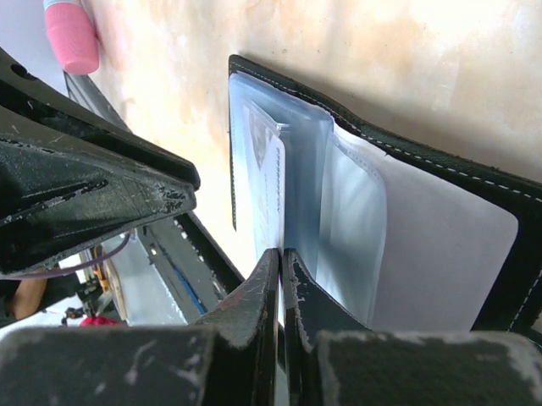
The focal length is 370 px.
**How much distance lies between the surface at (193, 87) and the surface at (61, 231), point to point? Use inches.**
roughly 4.7in

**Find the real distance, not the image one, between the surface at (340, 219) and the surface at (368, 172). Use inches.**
roughly 1.1in

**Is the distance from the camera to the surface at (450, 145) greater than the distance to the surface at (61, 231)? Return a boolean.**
false

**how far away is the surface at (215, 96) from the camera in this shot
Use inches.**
roughly 8.4in

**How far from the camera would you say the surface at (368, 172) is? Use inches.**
roughly 4.9in

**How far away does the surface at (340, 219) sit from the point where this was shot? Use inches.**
roughly 5.7in

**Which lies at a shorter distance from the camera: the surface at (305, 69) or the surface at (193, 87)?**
the surface at (305, 69)

